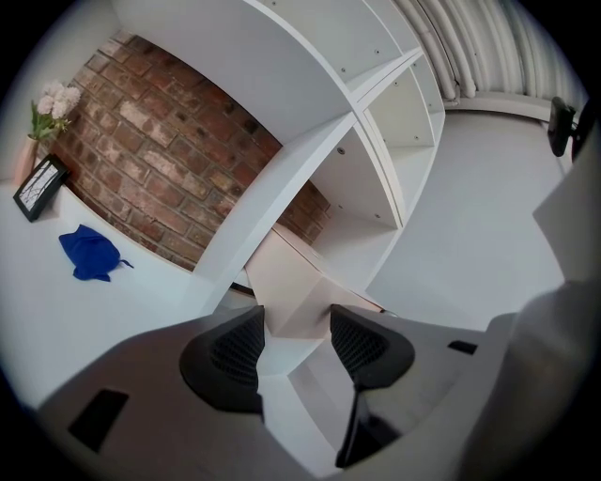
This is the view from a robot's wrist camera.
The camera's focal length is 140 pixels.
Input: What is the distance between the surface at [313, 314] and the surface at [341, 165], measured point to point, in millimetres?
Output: 248
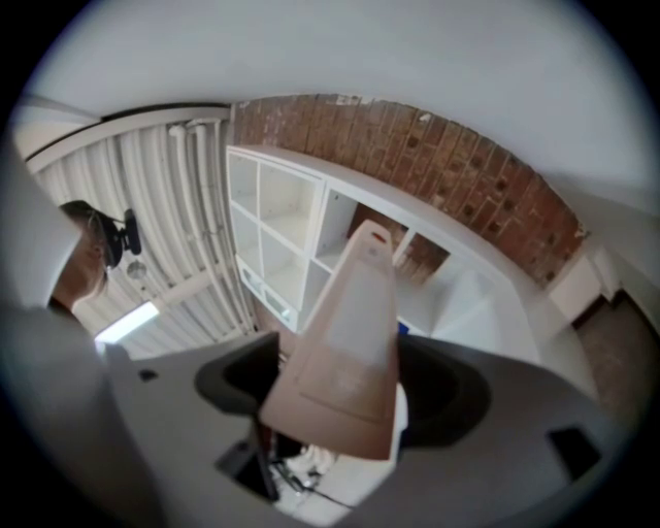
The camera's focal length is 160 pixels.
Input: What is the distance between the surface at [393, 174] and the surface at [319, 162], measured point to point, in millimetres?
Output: 291
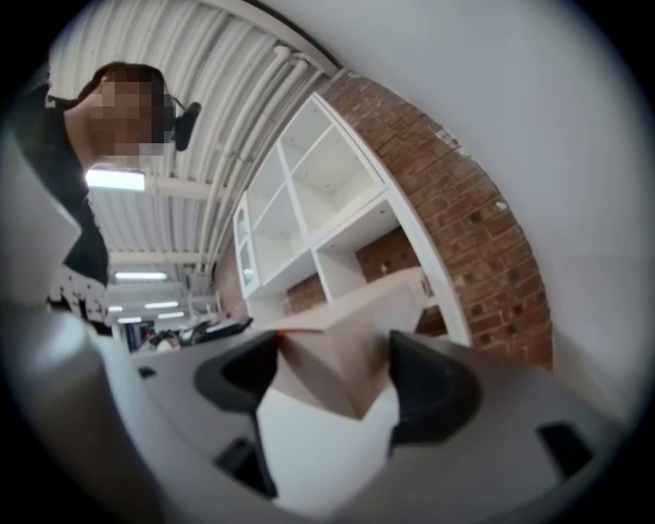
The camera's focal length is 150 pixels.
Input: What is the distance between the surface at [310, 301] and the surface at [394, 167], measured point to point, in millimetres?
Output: 859
